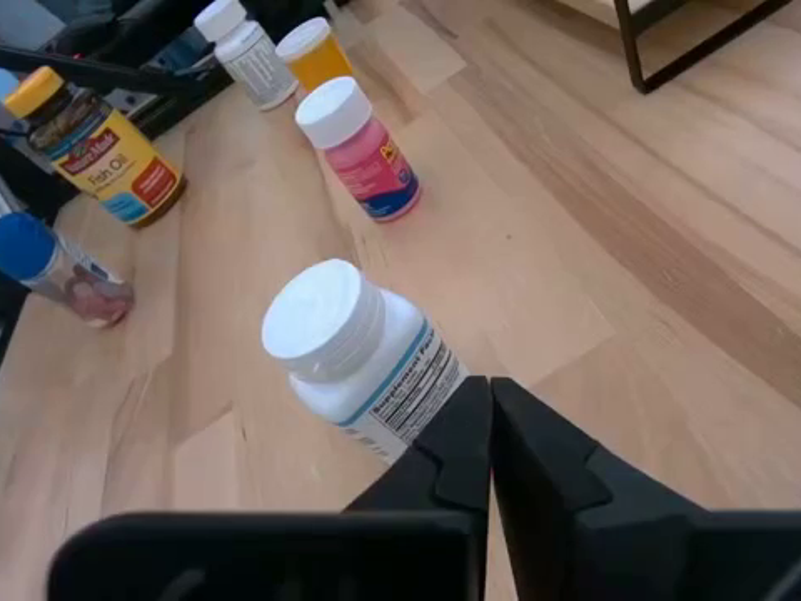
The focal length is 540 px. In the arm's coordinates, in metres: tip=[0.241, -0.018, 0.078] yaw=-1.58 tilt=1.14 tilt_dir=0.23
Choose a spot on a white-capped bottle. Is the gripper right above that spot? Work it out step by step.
White-capped bottle: at (366, 356)
Spot straight below the gripper: (608, 540)
Offset right in the picture ≈ -0.051 m
Offset up in the picture ≈ 0.044 m
Picture right, in the arm's axes = (cos(yaw), sin(yaw)) = (cos(-1.58), sin(-1.58)) = (-0.009, -1.000)
Picture up, in the arm's axes = (-sin(yaw), cos(yaw)) = (1.000, -0.009)
Move = offset right × picture right + offset up × picture up = -0.051 × (-0.009, -1.000) + 0.044 × (1.000, -0.009) = (0.044, 0.051) m
Target = tip + move = (0.241, -0.018) + (0.044, 0.051) = (0.285, 0.033) m
Length of the move = √(0.044² + 0.051²) = 0.067 m
Lined up (within 0.02 m)? 0.067 ≥ 0.02, so no
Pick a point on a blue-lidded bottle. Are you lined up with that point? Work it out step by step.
Blue-lidded bottle: at (32, 256)
Spot straight below the gripper: (608, 540)
Offset right in the picture ≈ -0.329 m
Offset up in the picture ≈ 0.205 m
Picture right, in the arm's axes = (cos(yaw), sin(yaw)) = (cos(-1.58), sin(-1.58)) = (-0.009, -1.000)
Picture up, in the arm's axes = (-sin(yaw), cos(yaw)) = (1.000, -0.009)
Move = offset right × picture right + offset up × picture up = -0.329 × (-0.009, -1.000) + 0.205 × (1.000, -0.009) = (0.208, 0.327) m
Target = tip + move = (0.241, -0.018) + (0.208, 0.327) = (0.449, 0.309) m
Length of the move = √(0.208² + 0.327²) = 0.388 m
Lined up (within 0.02 m)? 0.388 ≥ 0.02, so no
